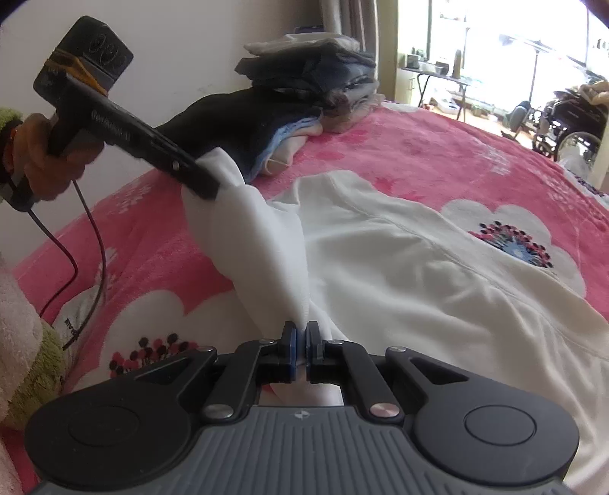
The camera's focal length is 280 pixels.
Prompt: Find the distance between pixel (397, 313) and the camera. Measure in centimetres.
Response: 20.6 cm

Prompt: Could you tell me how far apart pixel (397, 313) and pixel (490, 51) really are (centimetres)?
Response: 328.0 cm

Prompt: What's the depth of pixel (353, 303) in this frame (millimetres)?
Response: 211 mm

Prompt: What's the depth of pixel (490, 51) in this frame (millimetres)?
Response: 1828 mm

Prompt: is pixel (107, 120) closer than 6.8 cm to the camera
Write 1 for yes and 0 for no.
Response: 0

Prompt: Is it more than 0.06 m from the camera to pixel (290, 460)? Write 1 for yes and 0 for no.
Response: 0

